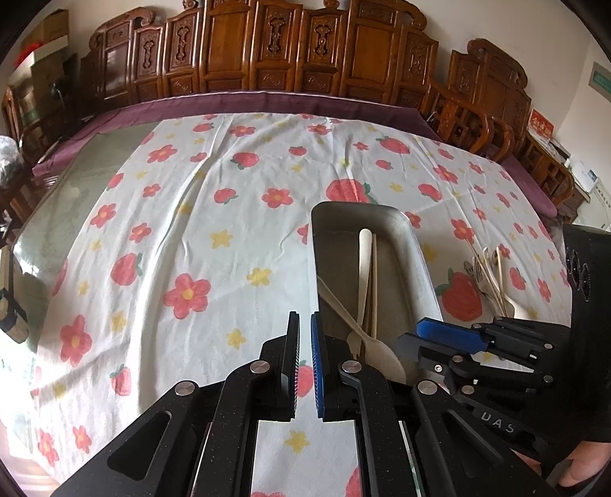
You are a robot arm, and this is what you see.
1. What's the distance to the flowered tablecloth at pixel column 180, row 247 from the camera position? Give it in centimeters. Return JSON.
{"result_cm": 28.1}
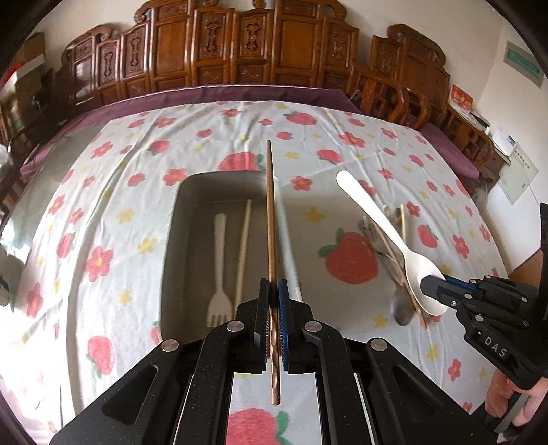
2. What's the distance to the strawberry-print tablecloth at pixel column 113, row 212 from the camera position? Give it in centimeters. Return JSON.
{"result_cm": 26.4}
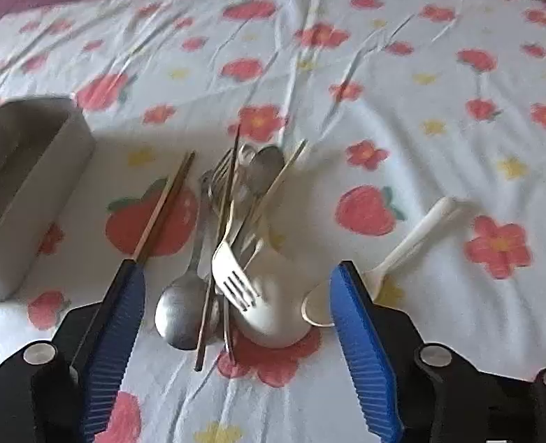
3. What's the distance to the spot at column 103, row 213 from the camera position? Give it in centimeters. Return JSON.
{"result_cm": 34.9}
